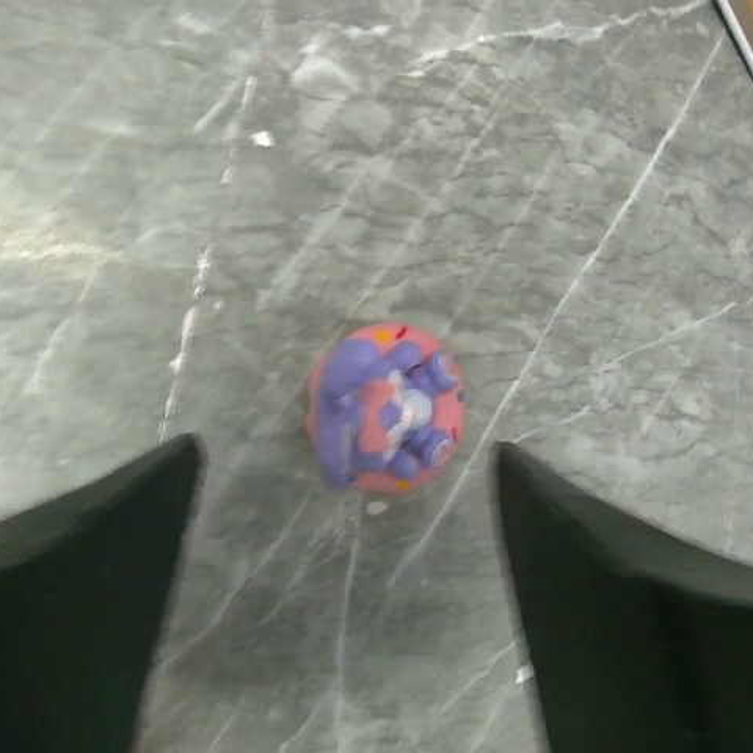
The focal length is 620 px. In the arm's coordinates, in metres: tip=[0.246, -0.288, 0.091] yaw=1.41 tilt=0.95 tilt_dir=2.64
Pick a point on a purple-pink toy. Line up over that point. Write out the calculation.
Purple-pink toy: at (386, 408)
Where the gripper would land: (259, 426)
Error right in the picture ≈ 0.026 m
Error up in the picture ≈ 0.009 m
Picture right, in the arm's axes = (cos(yaw), sin(yaw)) = (cos(1.41), sin(1.41)) = (0.160, 0.987)
Picture up, in the arm's axes = (-sin(yaw), cos(yaw)) = (-0.987, 0.160)
Move = error right × picture right + error up × picture up = 0.026 × (0.160, 0.987) + 0.009 × (-0.987, 0.160) = (-0.005, 0.027) m
New position = tip + move = (0.246, -0.288) + (-0.005, 0.027) = (0.241, -0.261) m
Length of the move = √((-0.005)² + 0.027²) = 0.027 m
Lined up to begin with (within 0.02 m)? 0.027 ≥ 0.02, so no
